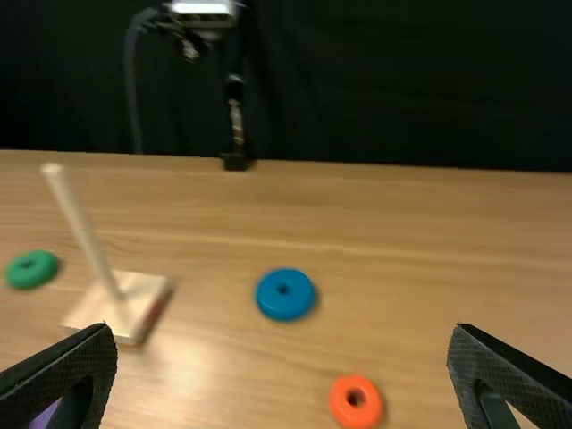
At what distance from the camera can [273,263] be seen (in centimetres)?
45.0

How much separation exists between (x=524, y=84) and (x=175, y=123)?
687mm

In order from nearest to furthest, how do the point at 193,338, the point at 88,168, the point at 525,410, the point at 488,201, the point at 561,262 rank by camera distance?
the point at 525,410, the point at 193,338, the point at 561,262, the point at 488,201, the point at 88,168

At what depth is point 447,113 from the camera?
64.9 centimetres

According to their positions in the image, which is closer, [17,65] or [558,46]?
[558,46]

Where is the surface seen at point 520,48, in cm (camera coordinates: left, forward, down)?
(-39.5, 56.4, -27.6)

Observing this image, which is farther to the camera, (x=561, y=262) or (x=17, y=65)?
(x=17, y=65)

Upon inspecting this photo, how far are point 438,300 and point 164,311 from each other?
0.311 metres

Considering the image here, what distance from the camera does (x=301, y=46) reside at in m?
0.652

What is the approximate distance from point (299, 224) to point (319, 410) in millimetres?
260

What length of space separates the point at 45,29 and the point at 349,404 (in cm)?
88.2

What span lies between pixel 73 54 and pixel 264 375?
76.5cm

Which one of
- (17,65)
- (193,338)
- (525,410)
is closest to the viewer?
(525,410)

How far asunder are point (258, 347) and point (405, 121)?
52.8 cm

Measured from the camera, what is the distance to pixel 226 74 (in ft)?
2.257

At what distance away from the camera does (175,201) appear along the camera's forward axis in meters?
0.573

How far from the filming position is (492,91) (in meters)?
0.609

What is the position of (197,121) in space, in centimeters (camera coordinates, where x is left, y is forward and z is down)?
(18.3, 77.1, -21.2)

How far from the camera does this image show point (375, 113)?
685 mm

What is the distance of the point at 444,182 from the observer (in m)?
0.576

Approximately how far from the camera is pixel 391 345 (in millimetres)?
348

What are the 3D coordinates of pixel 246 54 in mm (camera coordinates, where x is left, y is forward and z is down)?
(68, 686, -323)

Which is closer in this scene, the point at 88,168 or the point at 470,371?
the point at 470,371
